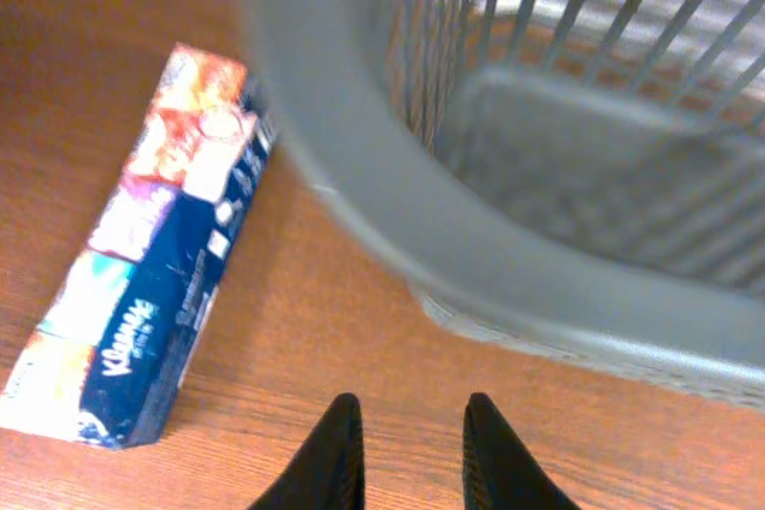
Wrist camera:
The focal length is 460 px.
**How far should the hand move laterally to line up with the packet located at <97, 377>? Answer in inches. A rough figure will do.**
Left 7 in

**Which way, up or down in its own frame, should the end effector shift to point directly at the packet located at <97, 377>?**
Down

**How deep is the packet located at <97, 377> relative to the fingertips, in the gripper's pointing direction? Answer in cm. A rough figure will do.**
13 cm

